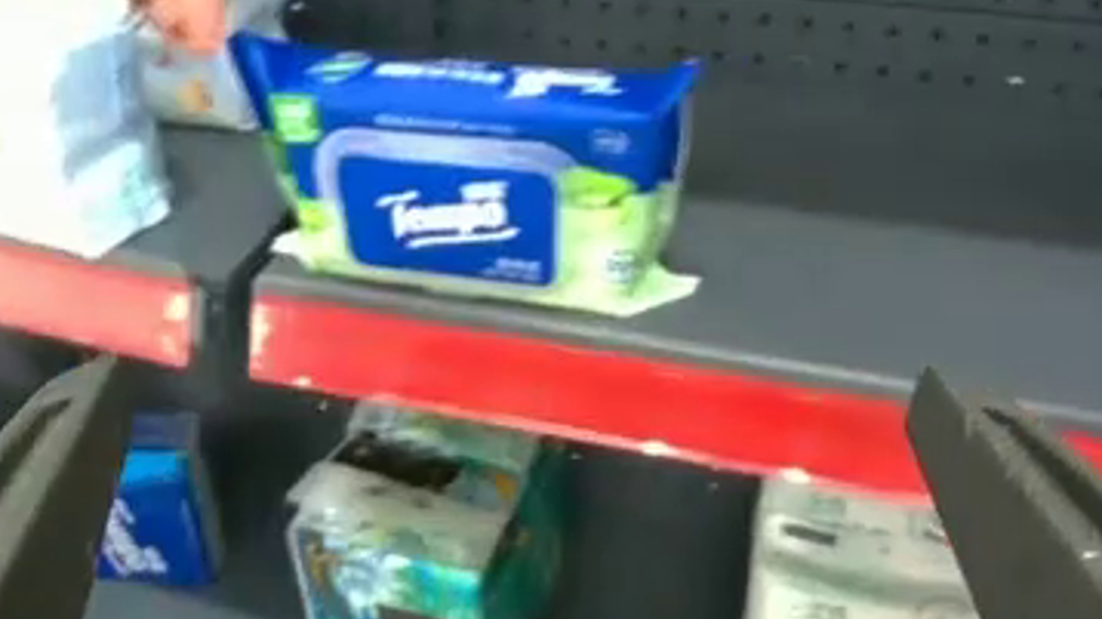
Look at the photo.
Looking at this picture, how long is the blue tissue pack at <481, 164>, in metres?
0.168 metres.
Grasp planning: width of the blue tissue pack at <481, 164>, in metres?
0.095 metres.
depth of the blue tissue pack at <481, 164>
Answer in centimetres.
40.3 centimetres.
